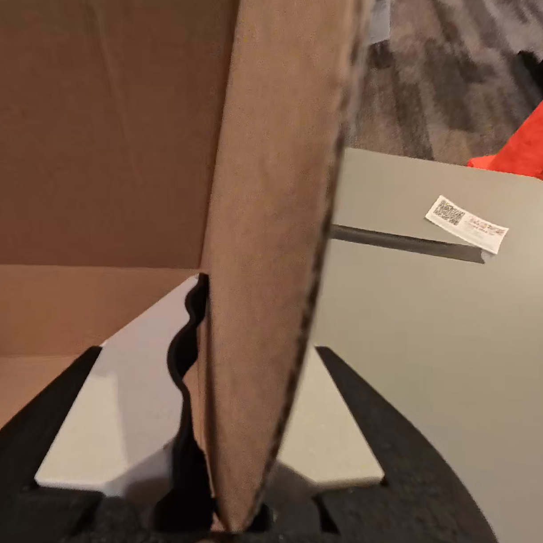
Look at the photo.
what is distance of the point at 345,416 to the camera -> About 7.6 centimetres from the camera.
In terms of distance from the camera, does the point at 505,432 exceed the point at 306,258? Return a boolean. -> true
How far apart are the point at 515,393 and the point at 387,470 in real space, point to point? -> I get 35.9 centimetres.
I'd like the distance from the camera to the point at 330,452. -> 6.7 centimetres.
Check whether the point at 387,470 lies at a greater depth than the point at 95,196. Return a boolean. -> false
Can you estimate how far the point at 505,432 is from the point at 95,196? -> Estimated: 36.8 centimetres.
